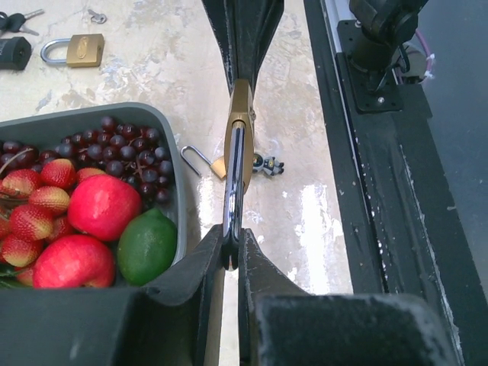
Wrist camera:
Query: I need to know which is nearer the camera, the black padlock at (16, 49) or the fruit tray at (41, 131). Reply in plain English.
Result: Of the two, the black padlock at (16, 49) and the fruit tray at (41, 131), the one nearest the camera is the fruit tray.
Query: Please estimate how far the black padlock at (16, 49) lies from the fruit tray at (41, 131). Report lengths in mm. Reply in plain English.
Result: Measured point to point, the black padlock at (16, 49) and the fruit tray at (41, 131) are 200 mm apart.
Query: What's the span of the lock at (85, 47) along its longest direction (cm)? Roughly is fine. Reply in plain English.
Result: Taking its longest dimension, the lock at (85, 47) measures about 11 cm.
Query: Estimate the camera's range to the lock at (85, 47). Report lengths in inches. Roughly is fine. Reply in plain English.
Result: Along the camera's viewing axis, the lock at (85, 47) is 20 in out.
